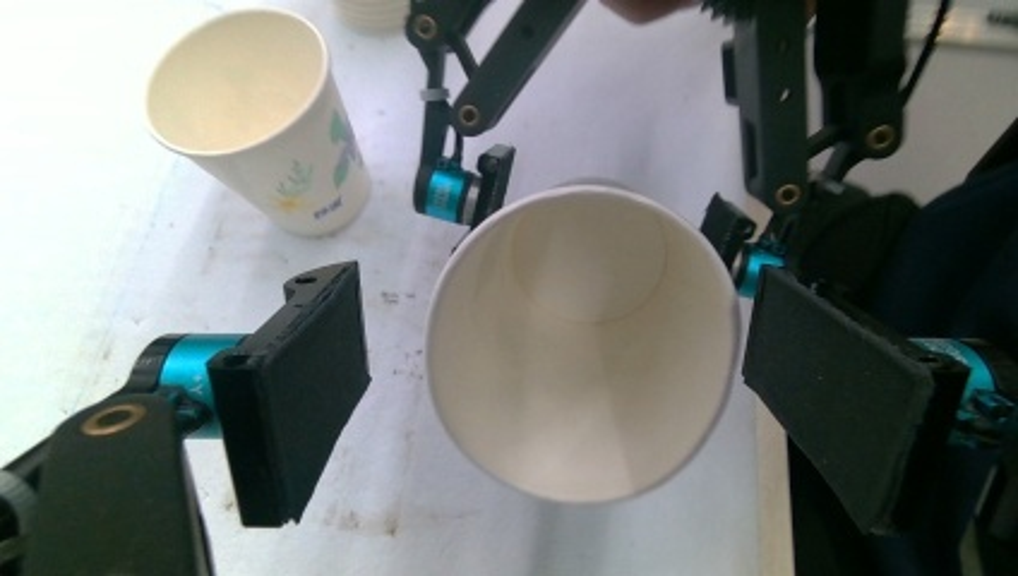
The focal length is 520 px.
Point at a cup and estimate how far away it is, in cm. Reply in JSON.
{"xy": [246, 104], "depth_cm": 23.0}
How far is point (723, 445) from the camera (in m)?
0.208
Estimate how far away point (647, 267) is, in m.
0.142
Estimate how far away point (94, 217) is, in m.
0.276
